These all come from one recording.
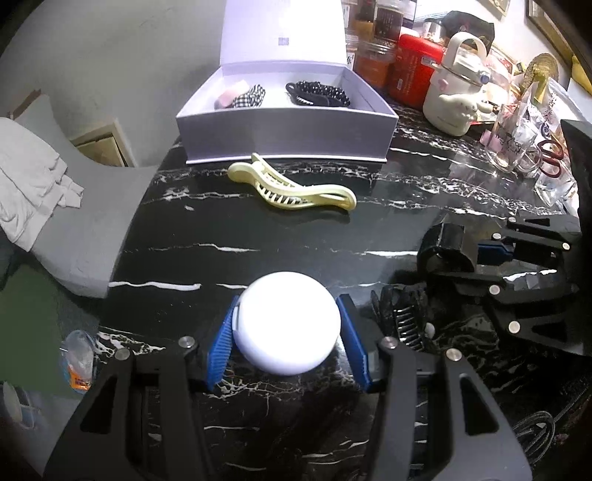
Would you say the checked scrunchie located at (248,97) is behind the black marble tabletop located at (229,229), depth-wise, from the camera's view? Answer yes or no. yes
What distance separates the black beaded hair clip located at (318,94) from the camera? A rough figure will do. 0.29 m
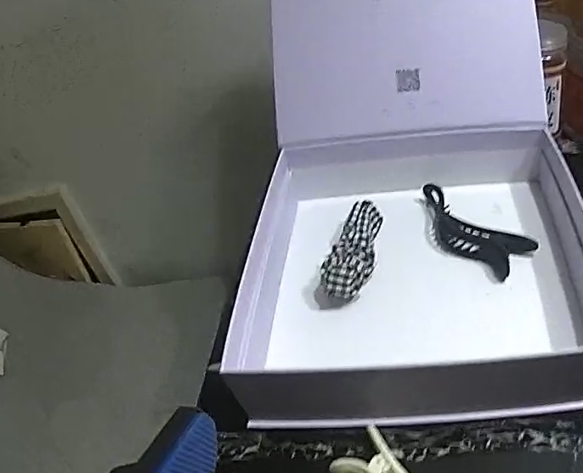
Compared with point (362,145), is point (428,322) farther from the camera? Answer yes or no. no
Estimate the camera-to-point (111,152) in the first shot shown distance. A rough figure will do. 0.62 m
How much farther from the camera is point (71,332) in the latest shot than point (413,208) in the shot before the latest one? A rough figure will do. 0.63 m
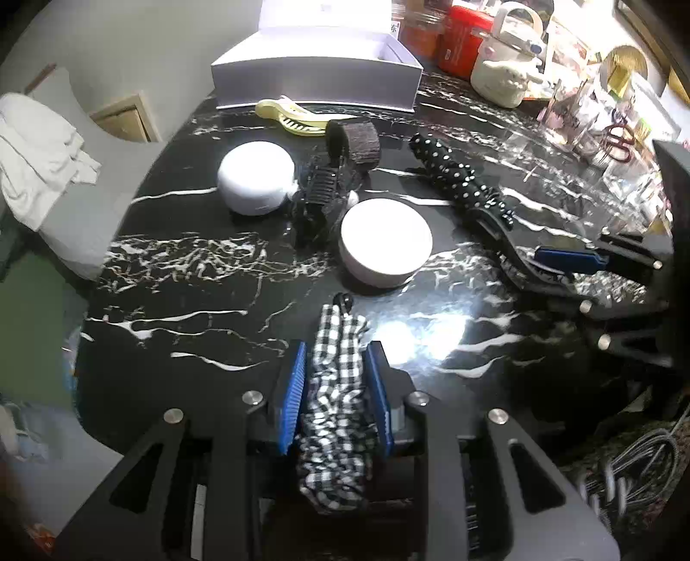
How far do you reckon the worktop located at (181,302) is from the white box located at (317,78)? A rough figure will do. 0.24 m
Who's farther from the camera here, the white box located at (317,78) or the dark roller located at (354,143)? the white box
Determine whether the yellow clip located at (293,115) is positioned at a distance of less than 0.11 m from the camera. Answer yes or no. no
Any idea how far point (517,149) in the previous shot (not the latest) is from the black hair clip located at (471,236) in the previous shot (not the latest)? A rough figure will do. 0.10 m
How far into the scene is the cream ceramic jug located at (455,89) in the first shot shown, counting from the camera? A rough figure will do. 0.22 m
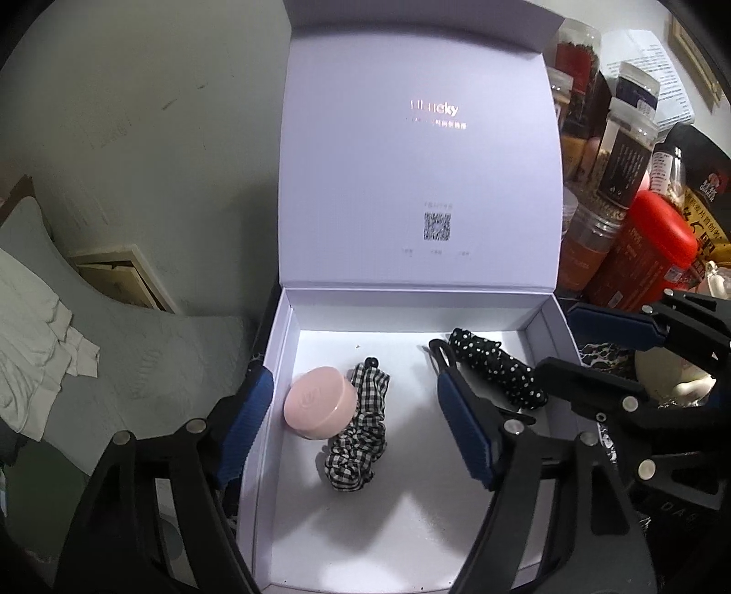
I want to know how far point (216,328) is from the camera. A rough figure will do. 0.59 m
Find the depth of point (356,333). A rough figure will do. 0.22 m
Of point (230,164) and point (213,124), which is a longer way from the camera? point (230,164)
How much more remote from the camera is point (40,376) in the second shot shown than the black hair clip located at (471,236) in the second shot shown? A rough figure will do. 0.39 m
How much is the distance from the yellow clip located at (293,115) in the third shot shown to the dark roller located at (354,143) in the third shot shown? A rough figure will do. 0.08 m
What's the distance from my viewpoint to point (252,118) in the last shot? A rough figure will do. 0.31 m
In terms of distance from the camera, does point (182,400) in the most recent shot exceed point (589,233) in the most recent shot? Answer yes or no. yes
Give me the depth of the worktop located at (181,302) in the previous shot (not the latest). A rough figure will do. 0.14 m
